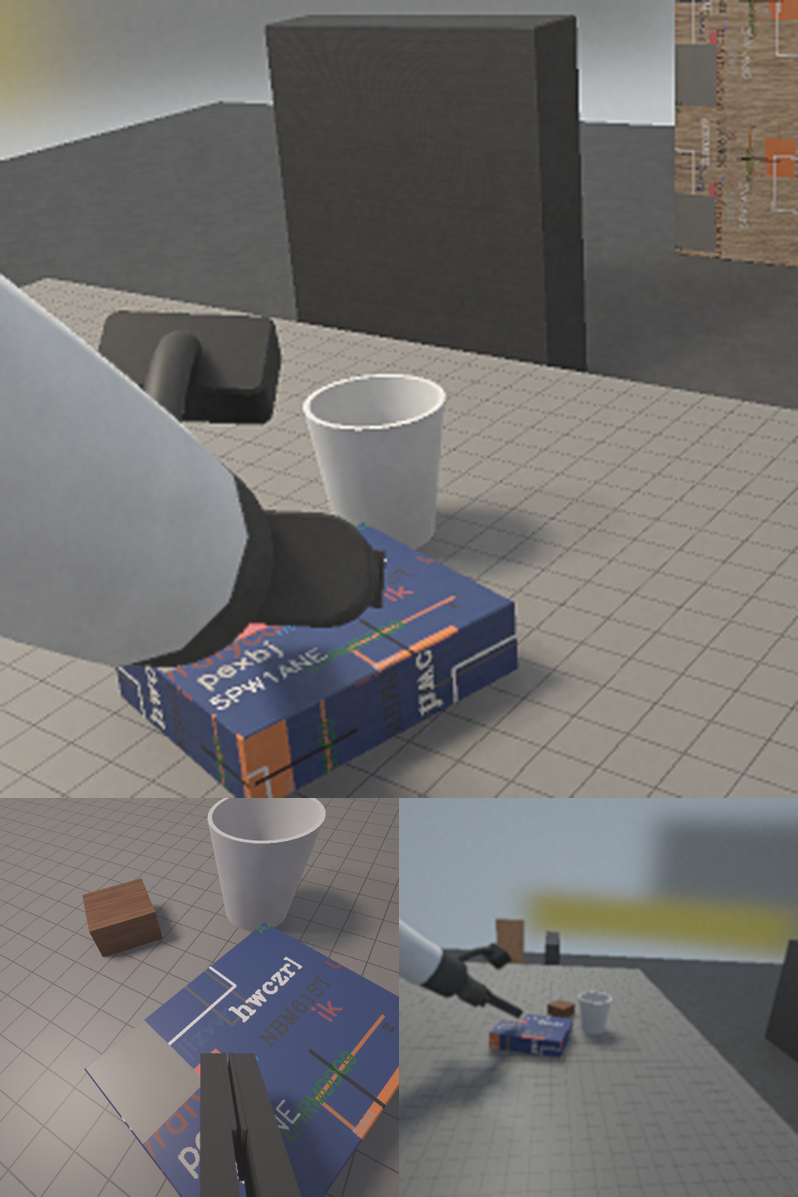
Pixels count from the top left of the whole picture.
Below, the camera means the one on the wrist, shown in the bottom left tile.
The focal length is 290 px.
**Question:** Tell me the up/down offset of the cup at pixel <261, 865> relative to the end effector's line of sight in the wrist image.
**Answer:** 0.084 m up

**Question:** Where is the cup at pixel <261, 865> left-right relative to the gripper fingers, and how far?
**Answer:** 0.029 m to the right

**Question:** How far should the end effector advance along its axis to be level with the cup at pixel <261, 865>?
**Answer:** 0.105 m

